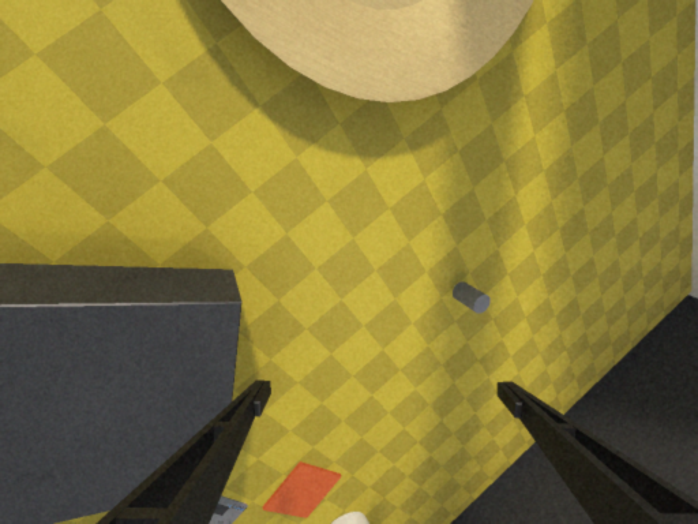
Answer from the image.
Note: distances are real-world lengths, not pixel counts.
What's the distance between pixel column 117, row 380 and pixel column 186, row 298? 5.3 centimetres
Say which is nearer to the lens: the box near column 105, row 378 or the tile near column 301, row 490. The box
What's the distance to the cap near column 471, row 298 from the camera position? 29.7 centimetres
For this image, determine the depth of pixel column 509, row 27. 22.3 centimetres
